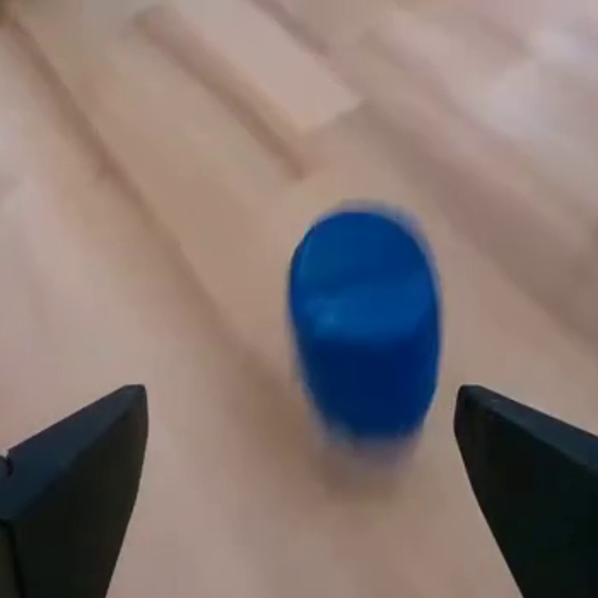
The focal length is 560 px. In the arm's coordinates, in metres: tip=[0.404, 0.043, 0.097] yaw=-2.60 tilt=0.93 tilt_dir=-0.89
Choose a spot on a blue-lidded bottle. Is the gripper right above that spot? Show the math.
Blue-lidded bottle: at (363, 342)
Spot straight below the gripper: (336, 518)
Error right in the picture ≈ 0.012 m
Error up in the picture ≈ 0.024 m
Picture right, in the arm's axes = (cos(yaw), sin(yaw)) = (cos(-2.60), sin(-2.60)) = (-0.857, -0.516)
Picture up, in the arm's axes = (-sin(yaw), cos(yaw)) = (0.516, -0.857)
Move = error right × picture right + error up × picture up = 0.012 × (-0.857, -0.516) + 0.024 × (0.516, -0.857) = (0.002, -0.027) m
Goal = tip + move = (0.404, 0.043) + (0.002, -0.027) = (0.406, 0.016) m
Distance to move = √(0.002² + (-0.027)²) = 0.027 m
Lined up (within 0.02 m)? 0.027 ≥ 0.02, so no
